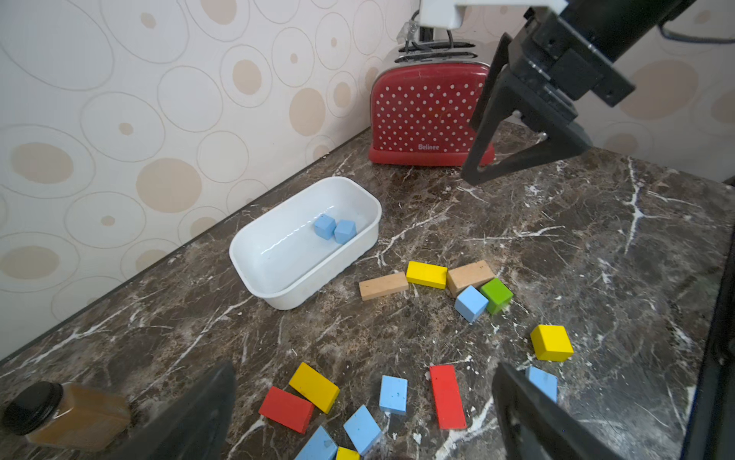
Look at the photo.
<question>which way does the jar need to move to get to the white tub @ x=287, y=262? left or right?</question>
<answer>right</answer>
<question>What should the robot do to move the jar @ x=70, y=416 to where the cube @ x=549, y=339 is? Give the distances along the camera's left/right, up/down and forward/back.</question>
<answer>53.7 cm right, 6.3 cm up, 3.4 cm forward</answer>
<question>Image-space vertical direction needed to move the white tub @ x=287, y=262 onto the cube @ x=549, y=339: up or down?</question>
<answer>down</answer>
